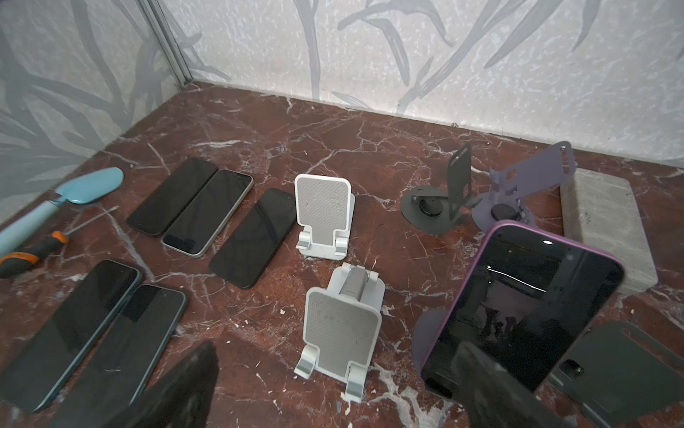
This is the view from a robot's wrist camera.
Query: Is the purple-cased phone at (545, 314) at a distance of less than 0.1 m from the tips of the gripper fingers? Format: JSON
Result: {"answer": false}
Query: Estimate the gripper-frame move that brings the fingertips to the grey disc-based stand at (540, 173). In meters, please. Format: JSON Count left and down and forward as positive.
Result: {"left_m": -0.236, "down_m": -0.006, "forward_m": 0.208}
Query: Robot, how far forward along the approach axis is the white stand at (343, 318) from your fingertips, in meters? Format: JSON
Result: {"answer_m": 0.081}
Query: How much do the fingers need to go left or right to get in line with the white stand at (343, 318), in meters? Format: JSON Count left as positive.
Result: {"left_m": -0.006}
